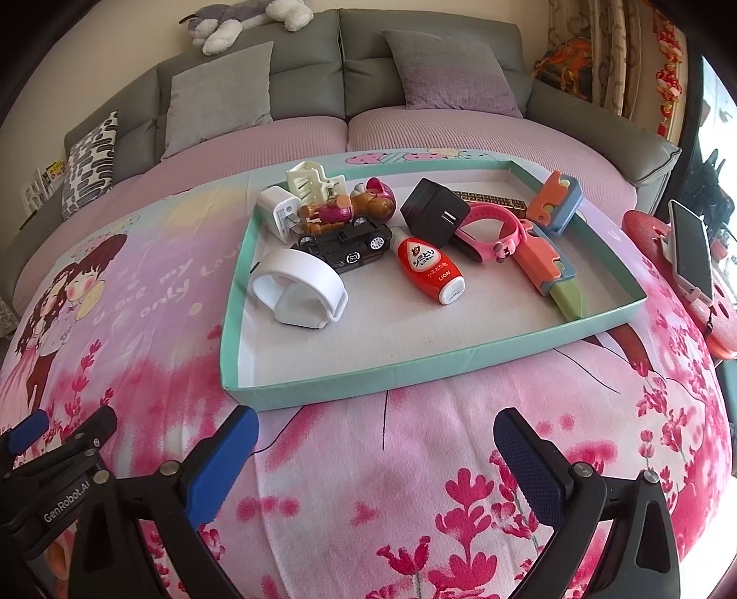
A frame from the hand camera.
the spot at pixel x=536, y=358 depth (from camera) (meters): 0.15
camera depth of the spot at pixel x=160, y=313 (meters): 0.20
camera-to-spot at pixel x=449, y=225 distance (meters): 0.19
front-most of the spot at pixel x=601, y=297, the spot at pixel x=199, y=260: spot at pixel x=601, y=297
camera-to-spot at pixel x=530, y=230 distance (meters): 0.20
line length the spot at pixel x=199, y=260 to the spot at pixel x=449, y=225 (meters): 0.24
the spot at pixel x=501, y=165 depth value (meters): 0.28
